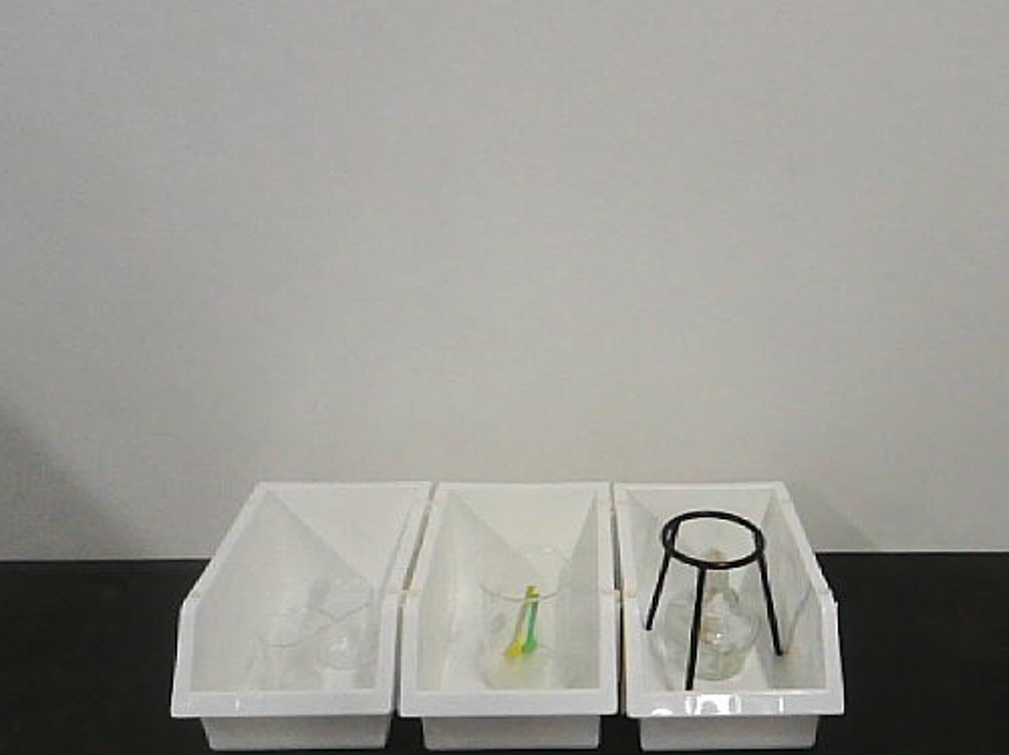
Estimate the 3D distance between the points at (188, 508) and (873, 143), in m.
0.717
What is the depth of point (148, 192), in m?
0.841
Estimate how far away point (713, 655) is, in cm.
83.9
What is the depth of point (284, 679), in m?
0.812
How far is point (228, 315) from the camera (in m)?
0.886
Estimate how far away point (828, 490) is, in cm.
96.0
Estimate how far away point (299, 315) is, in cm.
88.3
